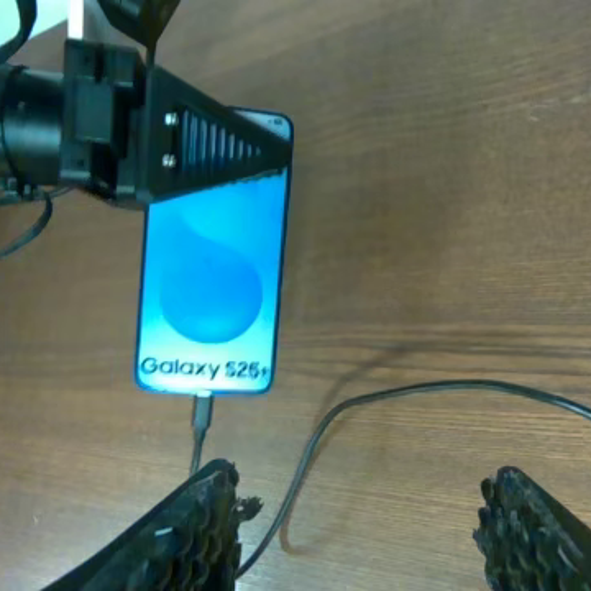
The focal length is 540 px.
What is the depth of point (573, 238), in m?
0.301
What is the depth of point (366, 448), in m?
0.337
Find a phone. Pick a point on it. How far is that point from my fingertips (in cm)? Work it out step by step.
Where the fingertips would meet: at (366, 489), depth: about 9.5 cm
Phone: at (214, 248), depth: about 28.9 cm
Ahead = object depth - fingertip depth = 28.9 - 9.5 = 19.4 cm
Right of the fingertips: about -8.3 cm
Down from the fingertips: about -5.9 cm
Total distance = sqrt(ahead^2 + right^2 + down^2) = sqrt(19.4^2 + (-8.3)^2 + (-5.9)^2) = 21.9 cm
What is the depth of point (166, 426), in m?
0.423
